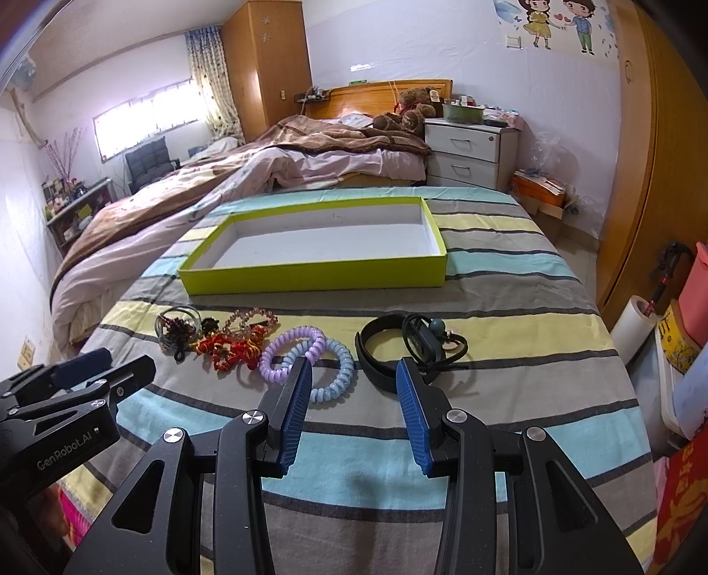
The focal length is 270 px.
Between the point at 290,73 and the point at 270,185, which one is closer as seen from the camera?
the point at 270,185

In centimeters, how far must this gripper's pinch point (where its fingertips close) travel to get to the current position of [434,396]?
4.9

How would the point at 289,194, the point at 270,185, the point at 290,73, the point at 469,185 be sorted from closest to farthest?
1. the point at 289,194
2. the point at 270,185
3. the point at 469,185
4. the point at 290,73

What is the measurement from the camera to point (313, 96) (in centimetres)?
190.4

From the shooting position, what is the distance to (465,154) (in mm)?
1078

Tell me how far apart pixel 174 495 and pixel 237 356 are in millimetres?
144

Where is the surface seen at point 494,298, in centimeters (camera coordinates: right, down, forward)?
(12.9, 0.2, 22.3)

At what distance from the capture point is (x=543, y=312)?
202mm

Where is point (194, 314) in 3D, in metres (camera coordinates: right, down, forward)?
(-0.164, 0.018, 0.250)

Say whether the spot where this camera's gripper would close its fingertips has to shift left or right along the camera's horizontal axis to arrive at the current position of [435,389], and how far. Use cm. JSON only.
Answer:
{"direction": "right", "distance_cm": 3.0}

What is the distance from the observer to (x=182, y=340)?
0.702ft

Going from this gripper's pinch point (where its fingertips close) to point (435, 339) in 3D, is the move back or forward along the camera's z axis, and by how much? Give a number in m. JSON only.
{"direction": "forward", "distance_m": 0.051}

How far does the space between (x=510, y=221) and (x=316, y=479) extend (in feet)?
1.270

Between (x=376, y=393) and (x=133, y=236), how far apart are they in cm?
81.7

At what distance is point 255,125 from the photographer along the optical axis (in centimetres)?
213.8

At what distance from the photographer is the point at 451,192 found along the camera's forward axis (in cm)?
41.8

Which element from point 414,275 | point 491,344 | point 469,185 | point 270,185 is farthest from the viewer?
point 469,185

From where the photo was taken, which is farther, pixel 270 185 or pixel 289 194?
pixel 270 185

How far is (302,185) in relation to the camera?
0.921 m

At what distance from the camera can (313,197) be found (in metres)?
0.452

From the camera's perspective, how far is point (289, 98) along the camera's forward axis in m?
1.986

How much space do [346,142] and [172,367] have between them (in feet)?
4.009

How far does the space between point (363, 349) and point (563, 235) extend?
1625 mm

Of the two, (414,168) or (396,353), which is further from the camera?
(414,168)

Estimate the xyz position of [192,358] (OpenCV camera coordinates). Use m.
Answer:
(-0.140, 0.054, 0.206)

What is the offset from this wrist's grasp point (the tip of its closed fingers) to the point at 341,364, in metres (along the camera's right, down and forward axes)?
(-0.008, 0.010, 0.055)

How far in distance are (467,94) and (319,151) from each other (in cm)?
108.5
